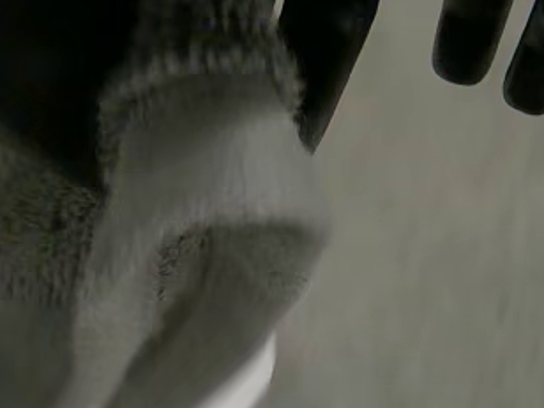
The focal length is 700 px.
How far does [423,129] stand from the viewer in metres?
0.591

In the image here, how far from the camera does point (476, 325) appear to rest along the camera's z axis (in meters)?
0.600

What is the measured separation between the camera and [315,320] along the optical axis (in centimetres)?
64.2

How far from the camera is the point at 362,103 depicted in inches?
23.69

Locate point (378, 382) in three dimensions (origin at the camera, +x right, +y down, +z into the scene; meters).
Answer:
(0.098, 0.165, 0.633)

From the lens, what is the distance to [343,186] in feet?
2.023

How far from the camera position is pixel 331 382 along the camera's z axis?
0.646 metres

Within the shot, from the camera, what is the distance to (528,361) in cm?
59.0

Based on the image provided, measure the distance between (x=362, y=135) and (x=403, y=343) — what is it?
0.620 feet

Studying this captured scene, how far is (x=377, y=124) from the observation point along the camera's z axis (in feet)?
1.972

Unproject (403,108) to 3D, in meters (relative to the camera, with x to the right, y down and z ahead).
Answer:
(0.110, -0.079, 0.593)

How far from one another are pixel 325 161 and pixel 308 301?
0.423 ft

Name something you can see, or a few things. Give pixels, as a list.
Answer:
- towel (175, 218)
